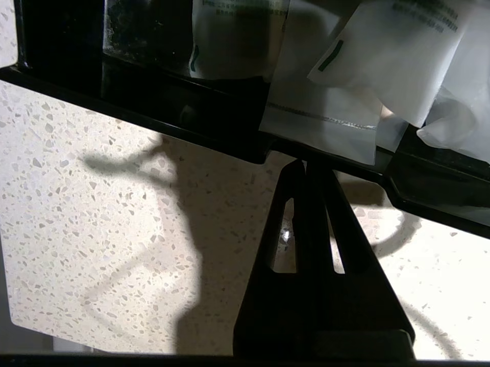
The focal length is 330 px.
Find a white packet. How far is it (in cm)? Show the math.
Location: (236, 24)
Edge pixels: (193, 38), (281, 40)
Size in the image = √((281 − 193)² + (40 − 38)²) = 88 px
Real size ≈ 3.5 cm
Depth = focal length × real size ÷ size in the image = 330 × 3.5 ÷ 88 = 13.1 cm
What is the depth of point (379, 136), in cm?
13.6
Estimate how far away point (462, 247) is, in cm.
17.6
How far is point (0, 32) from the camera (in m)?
0.145
